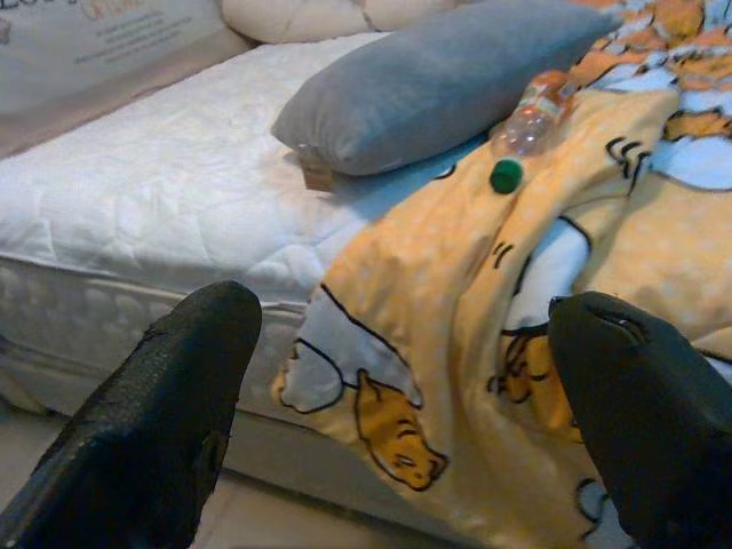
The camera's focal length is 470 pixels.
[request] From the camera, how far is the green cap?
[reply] around 45.3 cm
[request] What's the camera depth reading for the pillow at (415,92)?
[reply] around 53.9 cm
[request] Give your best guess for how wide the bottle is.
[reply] around 5.1 cm
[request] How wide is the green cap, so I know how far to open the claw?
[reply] around 2.8 cm
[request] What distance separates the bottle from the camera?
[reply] around 50.3 cm
